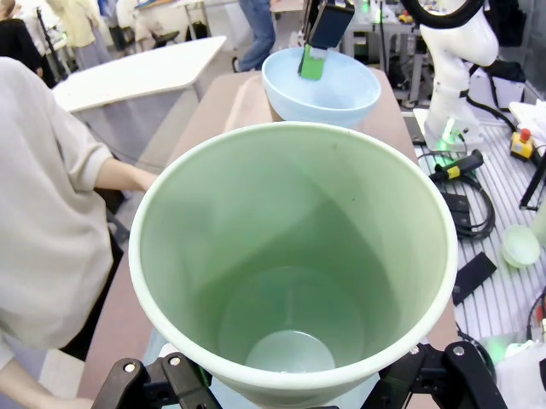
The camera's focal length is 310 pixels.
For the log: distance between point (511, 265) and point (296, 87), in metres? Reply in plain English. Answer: The estimated distance from point (296, 87) to point (511, 265) is 0.637 metres.
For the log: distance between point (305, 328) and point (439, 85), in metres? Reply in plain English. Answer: The estimated distance from point (439, 85) to point (305, 328) is 0.885 metres.
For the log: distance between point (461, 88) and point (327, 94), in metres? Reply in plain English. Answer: The estimated distance from point (327, 94) to point (461, 88) is 0.696 metres.
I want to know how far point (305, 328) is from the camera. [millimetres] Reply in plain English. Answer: Measured from the camera, point (305, 328) is 181 millimetres away.
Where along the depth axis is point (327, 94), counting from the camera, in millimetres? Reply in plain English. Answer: Point (327, 94) is at a depth of 309 millimetres.
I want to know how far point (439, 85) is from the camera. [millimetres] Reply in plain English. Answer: Point (439, 85) sits 781 millimetres from the camera.
